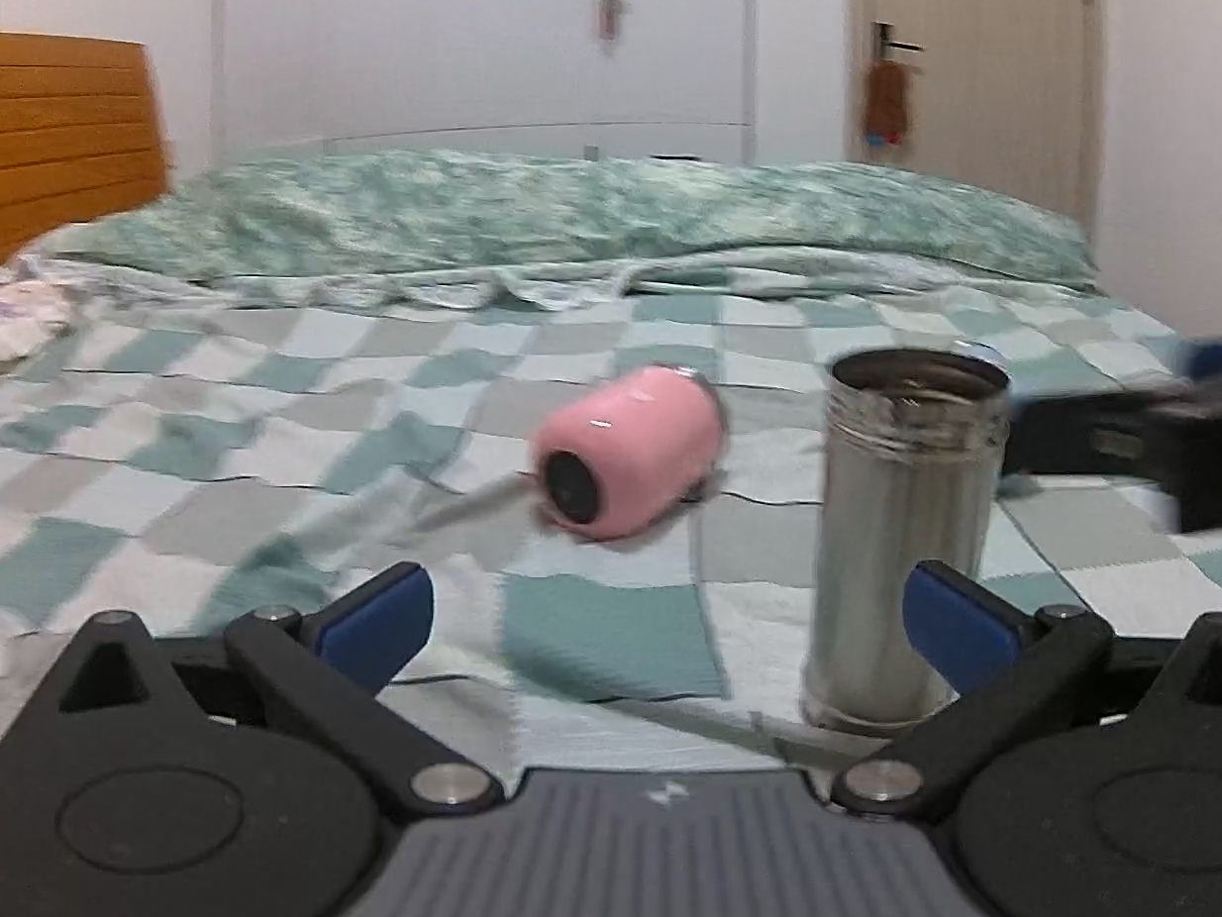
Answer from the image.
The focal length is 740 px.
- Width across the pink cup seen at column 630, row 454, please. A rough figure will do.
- The pink cup seen at column 630, row 454: about 81 mm.
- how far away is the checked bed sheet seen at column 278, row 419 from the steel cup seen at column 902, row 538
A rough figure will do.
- ~527 mm
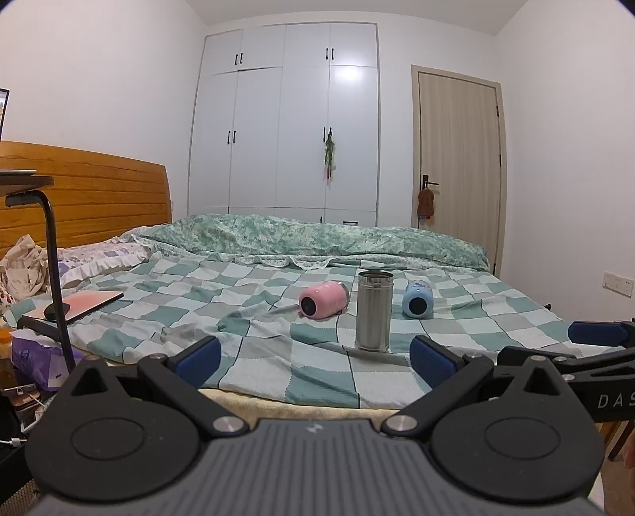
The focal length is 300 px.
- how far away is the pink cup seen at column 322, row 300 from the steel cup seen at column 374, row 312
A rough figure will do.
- ~182 mm
